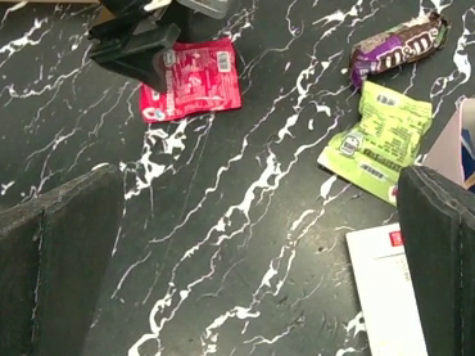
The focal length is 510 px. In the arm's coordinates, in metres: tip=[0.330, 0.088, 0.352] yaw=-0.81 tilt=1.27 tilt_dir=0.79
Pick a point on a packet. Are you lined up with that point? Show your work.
Packet: at (369, 154)
Where the gripper would land if it went straight down: (301, 275)
Gap right in the picture ≈ 0.067 m
Gap up in the picture ≈ 0.106 m
Picture right, in the arm's axes = (cos(yaw), sin(yaw)) = (cos(-0.81), sin(-0.81)) = (0.689, -0.724)
Picture up, in the arm's axes = (-sin(yaw), cos(yaw)) = (0.724, 0.689)
Move = gap right × picture right + gap up × picture up = 0.067 × (0.689, -0.724) + 0.106 × (0.724, 0.689) = (0.123, 0.025) m
Goal = tip + move = (0.330, 0.088) + (0.123, 0.025) = (0.453, 0.113) m
Length of the move = √(0.123² + 0.025²) = 0.126 m
Lined up (within 0.02 m)? 0.126 ≥ 0.02, so no
